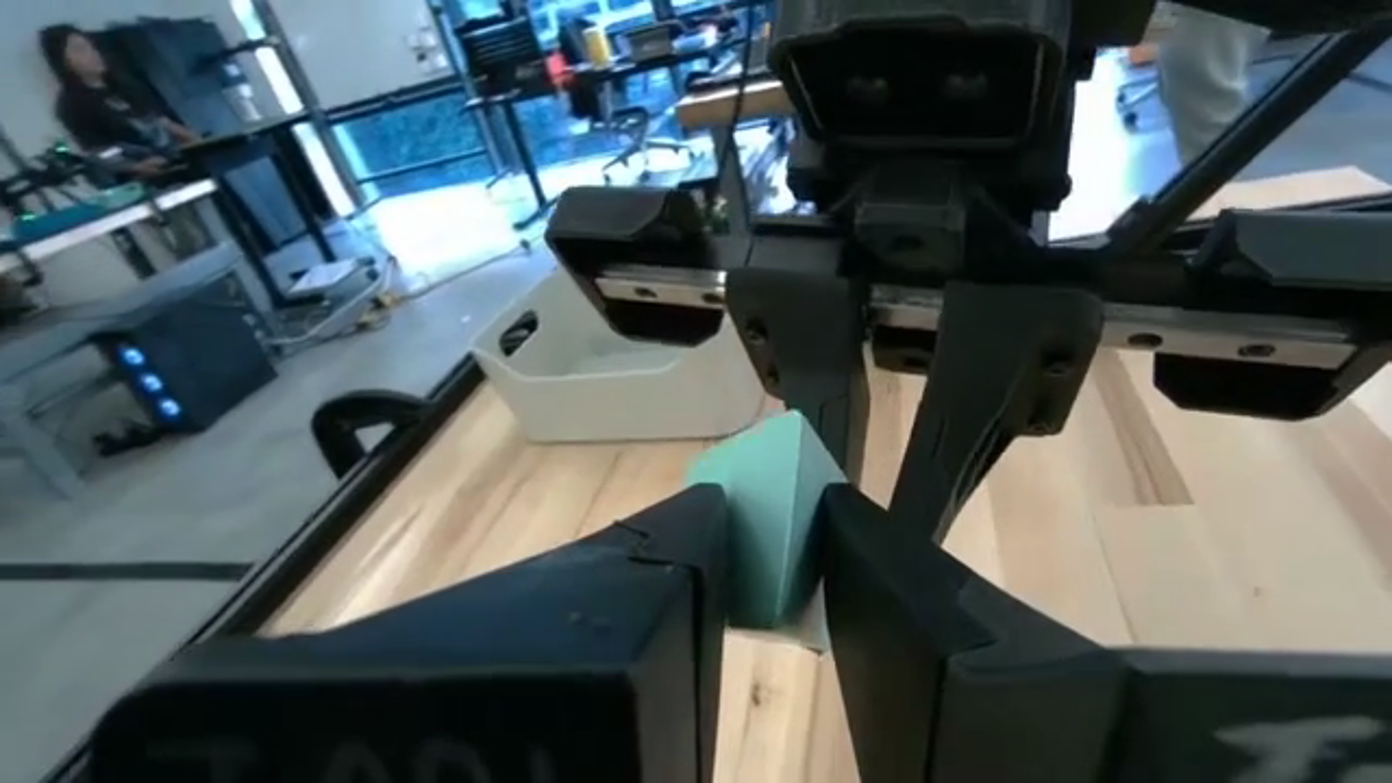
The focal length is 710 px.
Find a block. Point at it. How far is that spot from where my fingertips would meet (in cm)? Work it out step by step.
Where the fingertips would meet: at (768, 522), depth ≈ 11.0 cm
Block: at (760, 523), depth ≈ 9.7 cm
Forward = object depth - fingertip depth = 9.7 - 11.0 = -1.3 cm
Right of the fingertips ≈ -0.2 cm
Down from the fingertips ≈ -0.2 cm
Distance = √(forward² + right² + down²) = √((-1.3)² + (-0.2)² + (-0.2)²) = 1.3 cm
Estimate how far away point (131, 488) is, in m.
2.551
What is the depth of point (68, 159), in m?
2.907
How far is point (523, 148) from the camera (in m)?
4.312
